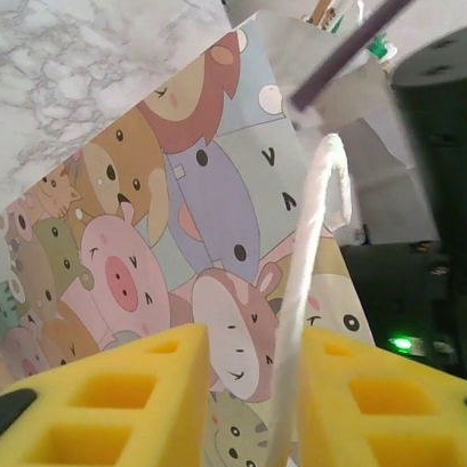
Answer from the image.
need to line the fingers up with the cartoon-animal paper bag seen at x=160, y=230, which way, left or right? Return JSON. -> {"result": "left"}
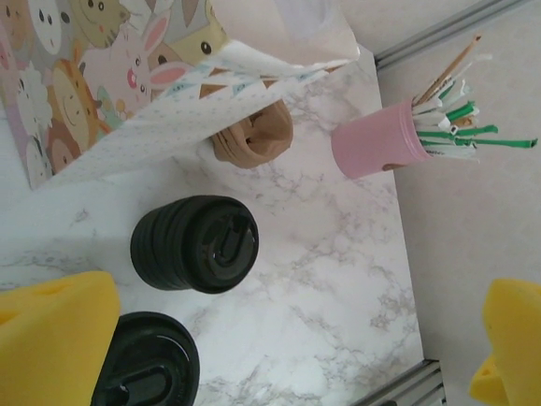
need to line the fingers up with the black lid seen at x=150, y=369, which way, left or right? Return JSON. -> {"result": "left"}
